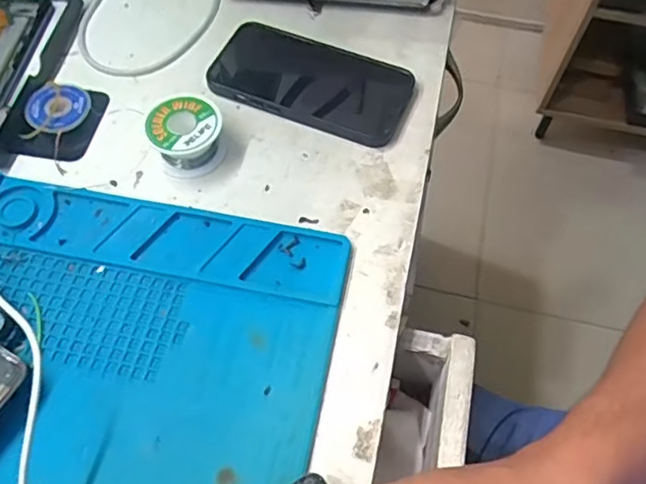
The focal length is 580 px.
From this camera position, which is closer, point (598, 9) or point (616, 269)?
point (598, 9)

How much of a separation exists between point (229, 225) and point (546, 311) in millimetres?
937

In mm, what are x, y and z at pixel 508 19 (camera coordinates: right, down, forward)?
(511, -615, 1586)

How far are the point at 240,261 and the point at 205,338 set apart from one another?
5.4 centimetres

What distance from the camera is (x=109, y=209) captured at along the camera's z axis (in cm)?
38.8

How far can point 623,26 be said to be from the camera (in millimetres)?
1062

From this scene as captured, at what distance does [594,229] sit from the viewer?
4.284ft

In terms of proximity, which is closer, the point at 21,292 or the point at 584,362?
the point at 21,292

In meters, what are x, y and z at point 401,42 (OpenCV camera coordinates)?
(0.065, -0.164, 0.474)

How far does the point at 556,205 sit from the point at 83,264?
3.919 feet

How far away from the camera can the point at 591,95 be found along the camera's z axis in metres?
1.257

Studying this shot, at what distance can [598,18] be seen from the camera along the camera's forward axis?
106.7cm

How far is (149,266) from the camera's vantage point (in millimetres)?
366

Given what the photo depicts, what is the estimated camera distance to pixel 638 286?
1257mm

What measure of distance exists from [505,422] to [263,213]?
294 millimetres

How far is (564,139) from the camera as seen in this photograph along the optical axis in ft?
4.405

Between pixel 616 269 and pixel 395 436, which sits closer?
pixel 395 436

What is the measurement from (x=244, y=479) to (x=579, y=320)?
3.296 feet

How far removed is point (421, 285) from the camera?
1.154m

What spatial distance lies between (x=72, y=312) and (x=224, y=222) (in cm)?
10.9

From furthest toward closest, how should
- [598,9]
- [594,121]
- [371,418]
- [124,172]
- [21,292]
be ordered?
[594,121] → [598,9] → [124,172] → [21,292] → [371,418]

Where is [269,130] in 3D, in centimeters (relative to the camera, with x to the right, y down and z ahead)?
(-3.9, -8.3, 42.7)

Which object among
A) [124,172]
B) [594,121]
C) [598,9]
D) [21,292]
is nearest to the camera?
[21,292]
